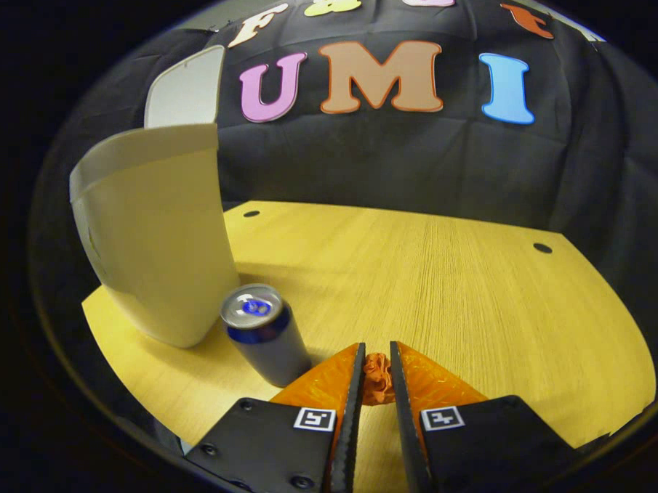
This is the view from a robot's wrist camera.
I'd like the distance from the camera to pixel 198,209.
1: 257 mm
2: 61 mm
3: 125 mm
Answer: 1
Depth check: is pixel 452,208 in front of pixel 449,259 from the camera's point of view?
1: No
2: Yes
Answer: 1
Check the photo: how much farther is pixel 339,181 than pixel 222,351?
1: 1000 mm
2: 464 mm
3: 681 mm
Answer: 2
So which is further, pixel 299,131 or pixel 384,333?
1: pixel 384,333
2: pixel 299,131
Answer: 2
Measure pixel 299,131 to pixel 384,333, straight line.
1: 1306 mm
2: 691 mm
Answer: 2
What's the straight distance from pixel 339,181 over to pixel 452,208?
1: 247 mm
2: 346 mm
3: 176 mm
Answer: 2
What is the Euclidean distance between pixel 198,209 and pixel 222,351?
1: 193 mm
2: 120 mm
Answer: 1
